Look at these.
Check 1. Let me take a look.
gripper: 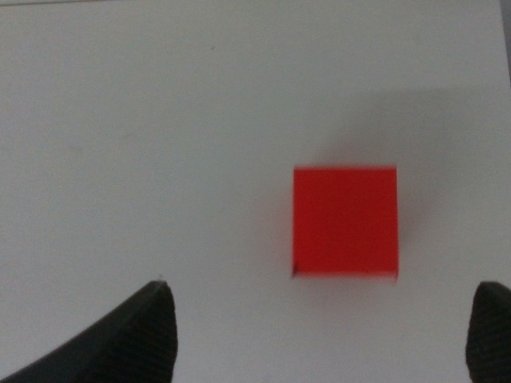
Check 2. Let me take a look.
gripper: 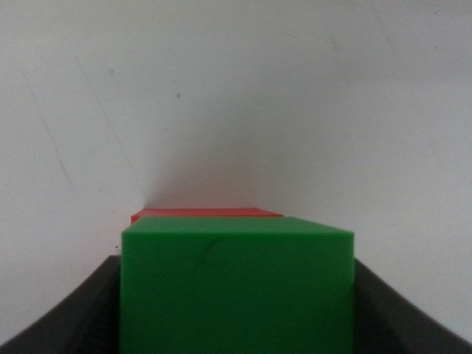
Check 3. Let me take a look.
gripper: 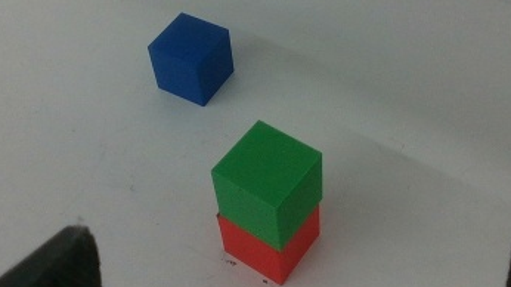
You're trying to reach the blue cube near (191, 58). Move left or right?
Should be left.
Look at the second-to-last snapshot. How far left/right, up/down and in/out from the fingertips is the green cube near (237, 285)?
That's 0.1 centimeters to the right, 1.5 centimeters up and 1.8 centimeters back.
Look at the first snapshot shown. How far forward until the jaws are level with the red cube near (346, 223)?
Roughly 10.8 centimeters ahead of the tips.
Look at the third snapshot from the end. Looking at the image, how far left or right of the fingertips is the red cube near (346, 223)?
1.7 centimeters to the right.
